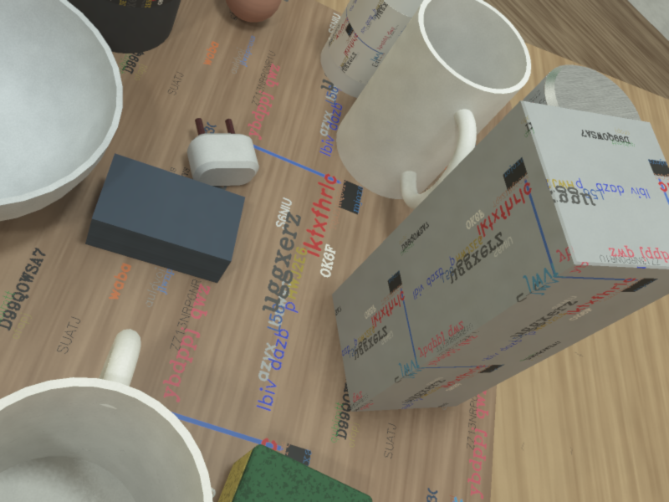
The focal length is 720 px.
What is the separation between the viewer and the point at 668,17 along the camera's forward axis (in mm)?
2583

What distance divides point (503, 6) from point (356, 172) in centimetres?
102.2

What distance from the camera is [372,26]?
0.46 m

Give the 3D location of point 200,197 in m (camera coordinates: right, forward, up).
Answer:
(-0.073, 0.391, 0.029)

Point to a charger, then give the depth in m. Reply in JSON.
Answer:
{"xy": [222, 156], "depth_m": 0.413}

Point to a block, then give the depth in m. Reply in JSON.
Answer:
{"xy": [165, 219], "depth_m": 0.377}

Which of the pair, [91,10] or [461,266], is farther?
[91,10]

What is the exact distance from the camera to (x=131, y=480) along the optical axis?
31.9 cm

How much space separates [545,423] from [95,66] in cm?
33.6

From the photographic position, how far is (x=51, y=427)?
0.28m

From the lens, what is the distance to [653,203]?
28.3cm

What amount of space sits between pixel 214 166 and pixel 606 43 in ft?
4.14

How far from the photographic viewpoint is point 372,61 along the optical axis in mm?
484

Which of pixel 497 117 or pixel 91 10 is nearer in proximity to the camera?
pixel 91 10

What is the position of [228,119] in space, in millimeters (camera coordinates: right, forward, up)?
(-65, 441, 80)

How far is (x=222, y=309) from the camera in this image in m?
0.40

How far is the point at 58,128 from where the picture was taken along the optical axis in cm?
39.3

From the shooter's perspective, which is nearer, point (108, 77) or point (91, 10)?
point (108, 77)

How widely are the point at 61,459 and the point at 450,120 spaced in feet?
0.88

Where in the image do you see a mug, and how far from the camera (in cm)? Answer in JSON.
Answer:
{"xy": [97, 441], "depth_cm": 30.1}
